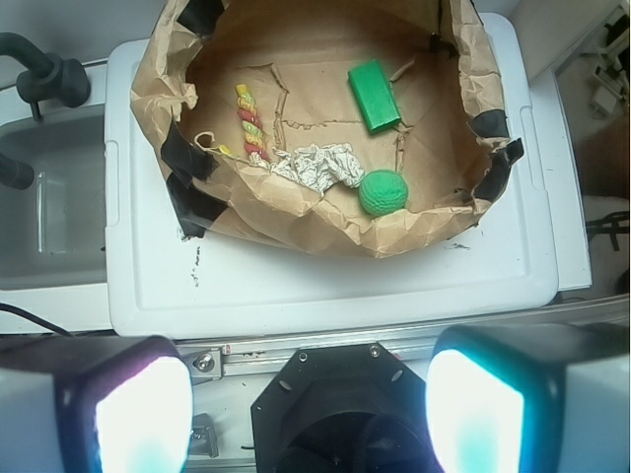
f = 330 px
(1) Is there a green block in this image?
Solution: Yep
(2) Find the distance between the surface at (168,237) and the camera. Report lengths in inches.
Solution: The surface at (168,237) is at a depth of 11.5 inches.
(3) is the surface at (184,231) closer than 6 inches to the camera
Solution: Nope
